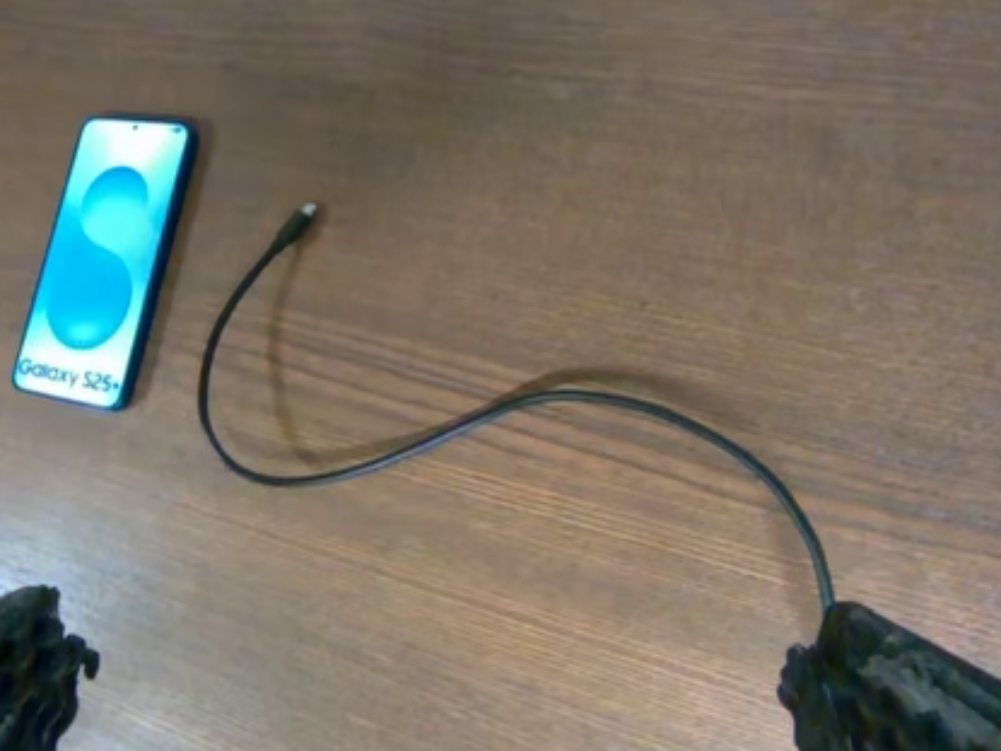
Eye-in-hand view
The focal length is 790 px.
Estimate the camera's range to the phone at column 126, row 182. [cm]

42.8

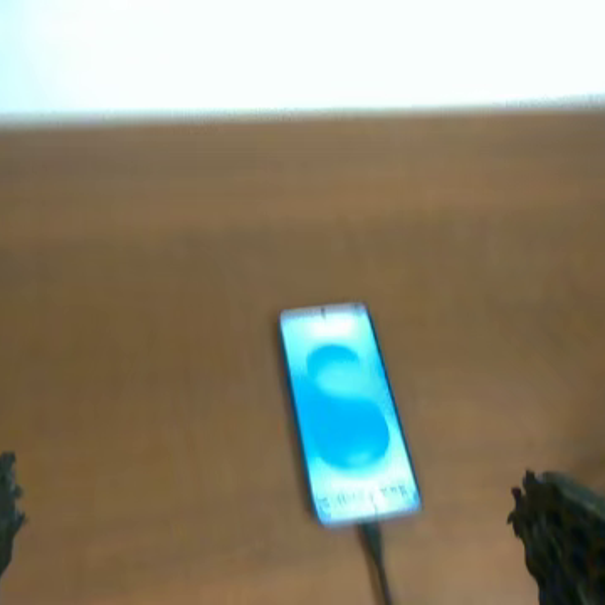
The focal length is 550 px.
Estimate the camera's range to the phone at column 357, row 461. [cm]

38.4

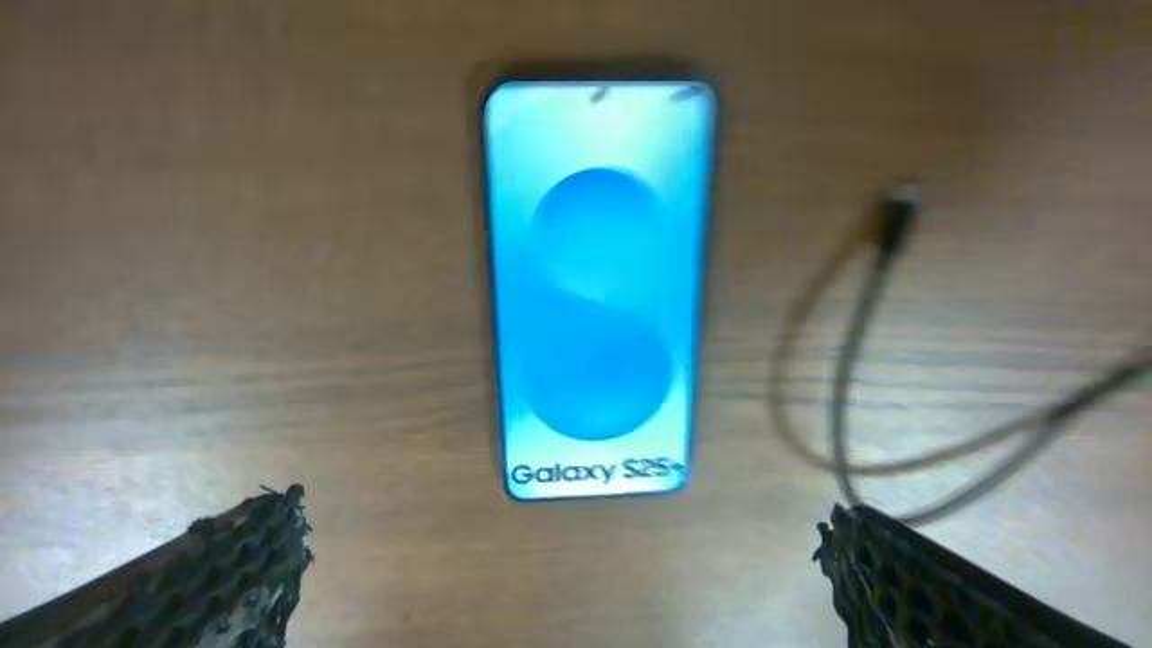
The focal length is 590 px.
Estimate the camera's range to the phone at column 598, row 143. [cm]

19.2

